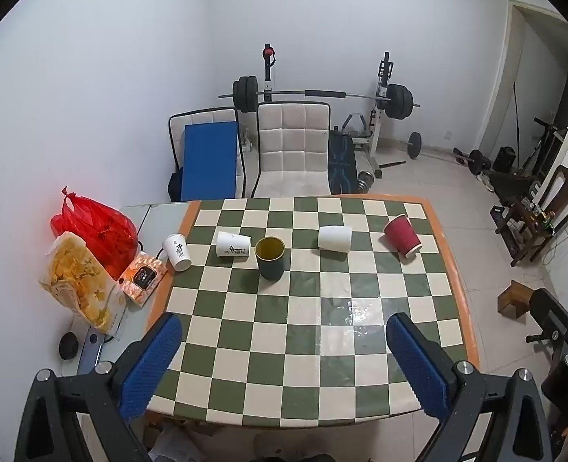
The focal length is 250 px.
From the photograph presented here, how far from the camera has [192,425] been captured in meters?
0.855

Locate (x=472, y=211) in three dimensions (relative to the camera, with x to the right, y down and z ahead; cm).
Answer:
(174.0, -20.2, 182.7)

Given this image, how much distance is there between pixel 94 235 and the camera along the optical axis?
20.93 inches

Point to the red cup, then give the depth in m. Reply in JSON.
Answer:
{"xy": [402, 236], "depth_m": 0.641}

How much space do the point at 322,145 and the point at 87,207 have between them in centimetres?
115.7

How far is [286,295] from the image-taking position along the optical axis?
59.6 centimetres

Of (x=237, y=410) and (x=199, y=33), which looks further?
(x=199, y=33)

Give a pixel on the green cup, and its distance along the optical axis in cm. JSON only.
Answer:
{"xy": [271, 257], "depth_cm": 60.9}

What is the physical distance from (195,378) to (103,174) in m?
0.742

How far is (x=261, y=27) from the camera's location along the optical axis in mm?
1543

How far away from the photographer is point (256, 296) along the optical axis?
1.960 feet

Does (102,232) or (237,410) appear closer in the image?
(237,410)

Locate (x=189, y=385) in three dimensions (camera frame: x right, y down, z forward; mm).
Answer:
(-206, 336, 443)

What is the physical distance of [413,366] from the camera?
3.29 inches

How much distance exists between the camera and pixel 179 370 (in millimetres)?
464

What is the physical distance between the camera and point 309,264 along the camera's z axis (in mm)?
656

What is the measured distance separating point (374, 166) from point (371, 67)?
942mm

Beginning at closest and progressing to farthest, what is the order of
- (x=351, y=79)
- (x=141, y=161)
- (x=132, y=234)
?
(x=132, y=234), (x=141, y=161), (x=351, y=79)

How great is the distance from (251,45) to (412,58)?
1.443 meters

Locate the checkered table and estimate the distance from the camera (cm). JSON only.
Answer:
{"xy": [448, 274], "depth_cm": 61.6}
